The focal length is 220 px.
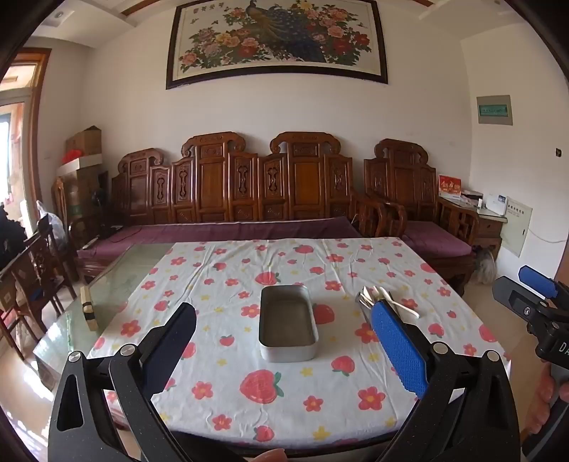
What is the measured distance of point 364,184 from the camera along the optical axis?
1.57 m

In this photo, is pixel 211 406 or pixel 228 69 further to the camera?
pixel 228 69

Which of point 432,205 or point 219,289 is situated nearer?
point 219,289

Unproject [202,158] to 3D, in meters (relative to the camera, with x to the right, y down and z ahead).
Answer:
(-0.621, -0.636, 1.505)

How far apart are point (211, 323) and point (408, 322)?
514mm

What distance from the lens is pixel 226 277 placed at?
27.80 inches

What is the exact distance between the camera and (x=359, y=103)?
1.39m

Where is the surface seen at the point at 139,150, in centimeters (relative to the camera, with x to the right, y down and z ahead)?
(-124.4, -78.6, 146.7)

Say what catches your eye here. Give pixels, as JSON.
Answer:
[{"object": "small block", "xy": [87, 307]}]

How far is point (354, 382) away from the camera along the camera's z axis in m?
0.35

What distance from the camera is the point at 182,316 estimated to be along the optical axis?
9.5 cm

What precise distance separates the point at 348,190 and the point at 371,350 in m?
1.32

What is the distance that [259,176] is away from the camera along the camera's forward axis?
1.54 metres

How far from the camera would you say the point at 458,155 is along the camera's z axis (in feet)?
4.81

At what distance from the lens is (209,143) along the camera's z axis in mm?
1473

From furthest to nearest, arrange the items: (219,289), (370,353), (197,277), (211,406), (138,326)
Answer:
(197,277), (219,289), (138,326), (370,353), (211,406)

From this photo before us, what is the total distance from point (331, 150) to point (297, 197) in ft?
1.45

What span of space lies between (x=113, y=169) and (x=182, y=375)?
207.3 centimetres
